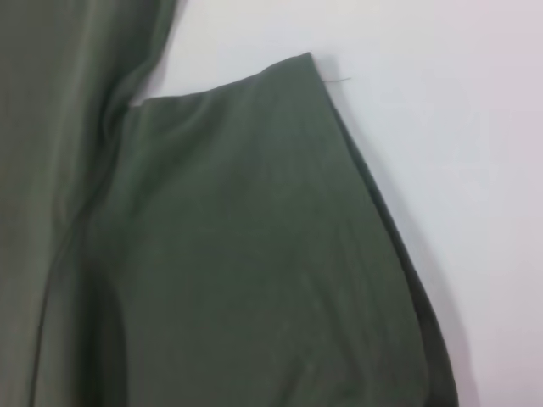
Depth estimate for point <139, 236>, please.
Approx. 10.3 in
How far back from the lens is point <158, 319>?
Approx. 9.9 in
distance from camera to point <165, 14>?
Approx. 10.8 in
